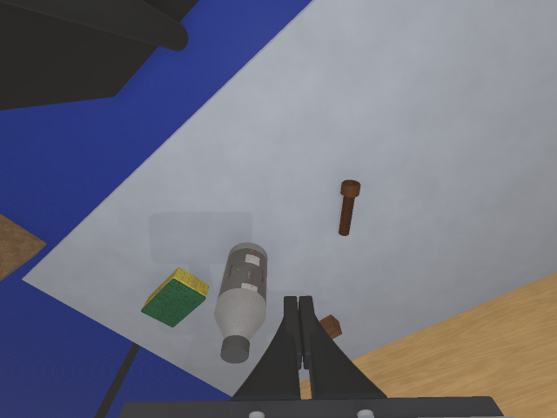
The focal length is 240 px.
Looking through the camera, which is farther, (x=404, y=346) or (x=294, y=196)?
(x=404, y=346)

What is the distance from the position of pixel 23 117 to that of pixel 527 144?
1535 millimetres

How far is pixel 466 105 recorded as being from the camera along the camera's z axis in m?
0.289

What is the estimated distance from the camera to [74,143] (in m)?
1.028

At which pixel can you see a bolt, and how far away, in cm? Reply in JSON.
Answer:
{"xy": [347, 205], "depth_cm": 33.0}

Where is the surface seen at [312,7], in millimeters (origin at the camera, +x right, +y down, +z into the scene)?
(34, -202, 242)

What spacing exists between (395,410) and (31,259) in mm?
1876

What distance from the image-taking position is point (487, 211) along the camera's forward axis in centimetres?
36.0

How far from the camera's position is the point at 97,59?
66.7 centimetres

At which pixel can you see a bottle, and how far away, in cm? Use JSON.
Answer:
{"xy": [241, 300], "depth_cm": 28.1}

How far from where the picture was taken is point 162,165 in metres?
0.317

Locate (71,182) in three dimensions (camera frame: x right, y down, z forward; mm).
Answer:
(-953, -122, 1112)

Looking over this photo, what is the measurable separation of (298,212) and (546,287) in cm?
61.0

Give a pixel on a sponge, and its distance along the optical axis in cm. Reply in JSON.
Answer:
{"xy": [176, 298], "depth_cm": 38.9}

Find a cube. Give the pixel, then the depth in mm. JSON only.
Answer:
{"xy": [332, 326], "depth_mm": 444}

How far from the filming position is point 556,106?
292mm

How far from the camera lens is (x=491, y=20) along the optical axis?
250 millimetres

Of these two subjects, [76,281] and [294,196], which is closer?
[294,196]

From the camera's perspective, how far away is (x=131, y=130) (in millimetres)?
1007

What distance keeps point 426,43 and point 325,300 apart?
0.401 meters

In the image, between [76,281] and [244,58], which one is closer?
[76,281]
